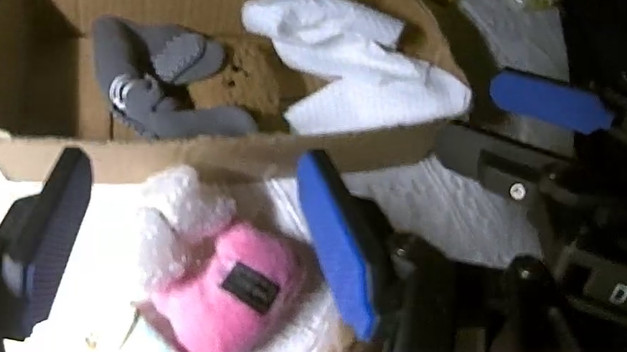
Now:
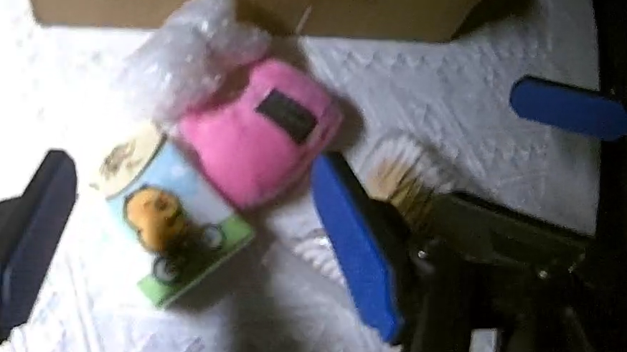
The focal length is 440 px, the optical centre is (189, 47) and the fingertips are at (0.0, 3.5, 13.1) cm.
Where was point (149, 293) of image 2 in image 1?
out of view
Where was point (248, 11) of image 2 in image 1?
[213, 175]
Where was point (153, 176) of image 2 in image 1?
out of view
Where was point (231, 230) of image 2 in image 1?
out of view
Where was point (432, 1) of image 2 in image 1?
[402, 143]
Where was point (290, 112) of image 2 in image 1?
[254, 284]
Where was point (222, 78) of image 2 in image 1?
[188, 259]
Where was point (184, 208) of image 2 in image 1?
out of view
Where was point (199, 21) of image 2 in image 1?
[164, 206]
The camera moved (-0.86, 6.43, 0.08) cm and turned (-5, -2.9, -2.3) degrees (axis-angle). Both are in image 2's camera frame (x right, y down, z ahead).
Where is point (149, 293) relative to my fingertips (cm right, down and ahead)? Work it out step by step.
Match in image 1: out of view, so can't triangulate
Depth ≈ 13.5 cm
Right of the camera ≈ -1.4 cm
Down from the camera ≈ 8.5 cm
From the fingertips = (right, down, depth) - fingertips = (-1.4, 8.5, 13.5) - (0.0, 3.5, 13.1) = (-1.4, 5.0, 0.4) cm
If I closed now, would that point be between the fingertips? no
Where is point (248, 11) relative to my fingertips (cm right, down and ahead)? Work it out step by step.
Match in image 1: (213, 175)
Lens distortion: small
Without the rotation = (213, 175) rotated by (5, 2.9, 2.3) degrees = (230, 136)
Shift in y = 136 - 11 = 125 px
Pixels from centre = 136 - 47 = 89 px
Depth = (focal length × move down - pixels from centre × move ahead) / shift = (440 × 6.43 - 89 × 0.08) / 125 = (2829.2 - 7.12) / 125 = 2822.08 / 125 = 22.6 cm
Right of the camera = (x - centre x) × depth / focal length = (248 - 189) × 22.6 / 440 = 3.0 cm
Down from the camera = (y - centre y) × depth / focal length = (11 - 47) × 22.6 / 440 = -1.8 cm
From the fingertips = (right, down, depth) - fingertips = (3.0, -1.8, 22.6) - (0.0, 3.5, 13.1) = (3.0, -5.3, 9.5) cm
If I closed now, would that point be between the fingertips? no
